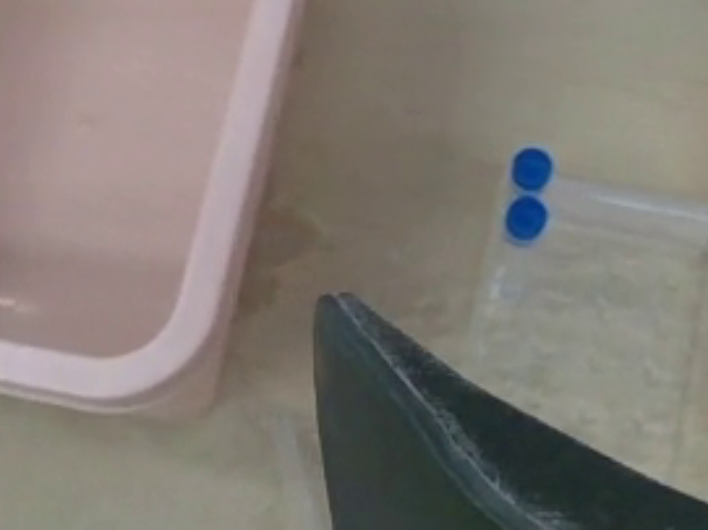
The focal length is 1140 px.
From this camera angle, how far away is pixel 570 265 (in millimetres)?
461

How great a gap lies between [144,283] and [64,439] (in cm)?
7.1

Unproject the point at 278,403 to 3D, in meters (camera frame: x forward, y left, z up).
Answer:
(0.445, 0.031, -0.053)

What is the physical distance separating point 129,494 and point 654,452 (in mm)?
192

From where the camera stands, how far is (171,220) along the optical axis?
0.469 meters

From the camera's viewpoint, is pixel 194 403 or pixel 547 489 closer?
pixel 547 489

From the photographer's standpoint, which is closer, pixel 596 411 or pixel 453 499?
pixel 453 499

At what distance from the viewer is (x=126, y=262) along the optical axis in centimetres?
46.3

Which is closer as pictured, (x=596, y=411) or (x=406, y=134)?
(x=596, y=411)

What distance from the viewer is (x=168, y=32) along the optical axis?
50.1 centimetres

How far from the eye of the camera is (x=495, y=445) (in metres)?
0.099

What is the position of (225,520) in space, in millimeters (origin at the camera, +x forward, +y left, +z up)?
(430, 49, -96)

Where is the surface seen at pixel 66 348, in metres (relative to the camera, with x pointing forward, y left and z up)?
(0.451, 0.117, -0.034)

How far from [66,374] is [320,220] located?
0.188 metres

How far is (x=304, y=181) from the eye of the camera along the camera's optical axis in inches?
18.80

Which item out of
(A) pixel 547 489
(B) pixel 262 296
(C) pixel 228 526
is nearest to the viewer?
(A) pixel 547 489

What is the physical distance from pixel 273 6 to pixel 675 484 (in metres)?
0.224

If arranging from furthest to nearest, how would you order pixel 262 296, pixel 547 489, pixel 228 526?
pixel 262 296 → pixel 228 526 → pixel 547 489

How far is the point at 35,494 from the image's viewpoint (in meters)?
0.435

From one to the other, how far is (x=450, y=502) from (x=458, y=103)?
408mm

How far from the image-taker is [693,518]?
0.084 meters

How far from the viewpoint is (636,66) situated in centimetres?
49.1
